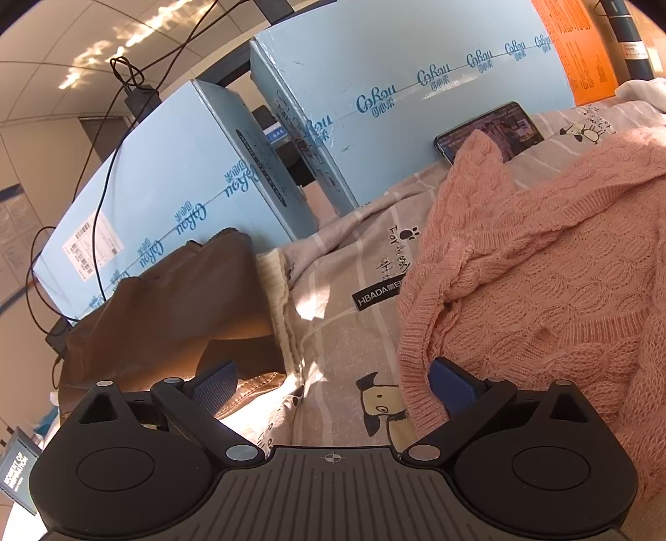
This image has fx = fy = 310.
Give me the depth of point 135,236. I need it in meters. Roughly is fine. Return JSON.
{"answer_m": 0.36}

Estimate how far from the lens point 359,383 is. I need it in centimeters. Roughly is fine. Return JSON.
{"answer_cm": 17}

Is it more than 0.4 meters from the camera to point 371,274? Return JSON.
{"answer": false}

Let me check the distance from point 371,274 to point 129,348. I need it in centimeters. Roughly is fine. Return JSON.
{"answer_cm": 22}

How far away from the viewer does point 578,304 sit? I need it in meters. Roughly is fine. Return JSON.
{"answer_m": 0.12}

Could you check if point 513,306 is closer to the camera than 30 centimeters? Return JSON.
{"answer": true}

